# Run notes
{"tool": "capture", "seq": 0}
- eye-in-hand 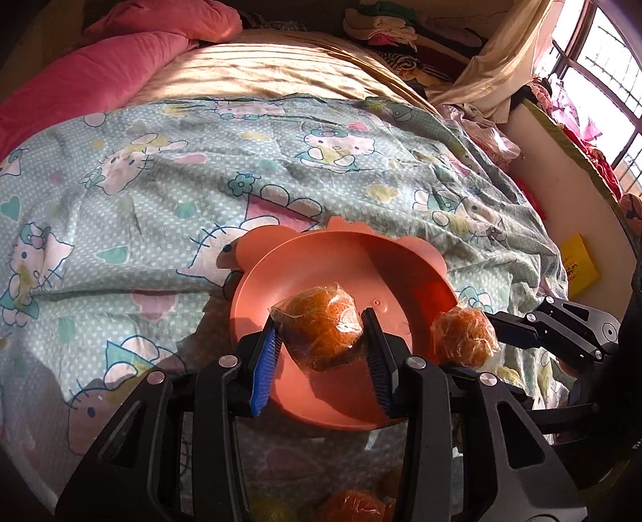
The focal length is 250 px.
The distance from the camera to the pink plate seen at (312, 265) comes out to 17.4 cm.
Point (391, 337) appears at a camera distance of 9.4 cm.
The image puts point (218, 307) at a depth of 14.6 cm.
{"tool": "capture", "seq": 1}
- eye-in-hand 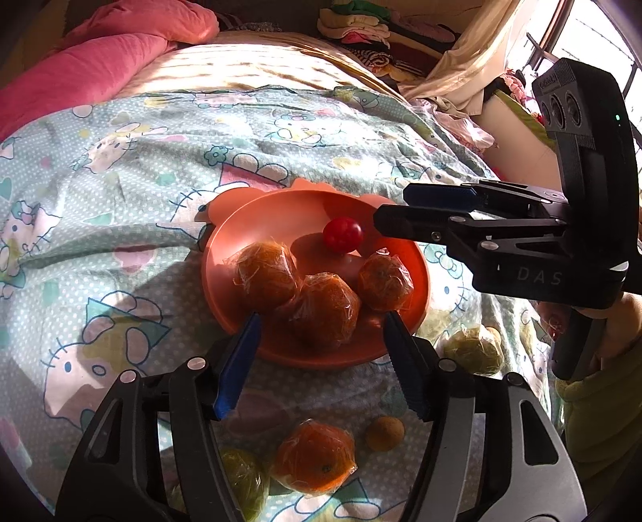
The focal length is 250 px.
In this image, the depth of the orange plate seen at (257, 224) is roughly 17.5 cm.
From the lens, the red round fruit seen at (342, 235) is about 18.1 cm away.
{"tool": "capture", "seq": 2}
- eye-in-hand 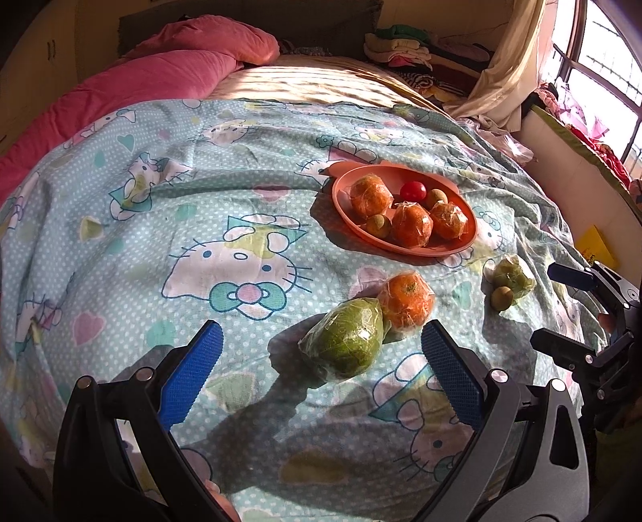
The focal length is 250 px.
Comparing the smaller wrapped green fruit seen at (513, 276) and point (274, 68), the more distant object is point (274, 68).
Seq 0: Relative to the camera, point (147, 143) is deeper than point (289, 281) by 5.5 cm.
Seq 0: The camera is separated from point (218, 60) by 44.1 cm.
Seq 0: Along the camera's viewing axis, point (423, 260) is 18.1 cm out.
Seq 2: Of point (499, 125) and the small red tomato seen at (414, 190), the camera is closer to the small red tomato seen at (414, 190).
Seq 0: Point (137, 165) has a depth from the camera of 18.4 cm.
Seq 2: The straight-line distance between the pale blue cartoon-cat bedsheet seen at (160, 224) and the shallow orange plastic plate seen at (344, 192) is 18.4 cm.
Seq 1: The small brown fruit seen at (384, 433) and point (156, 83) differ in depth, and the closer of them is the small brown fruit seen at (384, 433).
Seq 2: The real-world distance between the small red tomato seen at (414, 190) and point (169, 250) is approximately 24.9 cm.
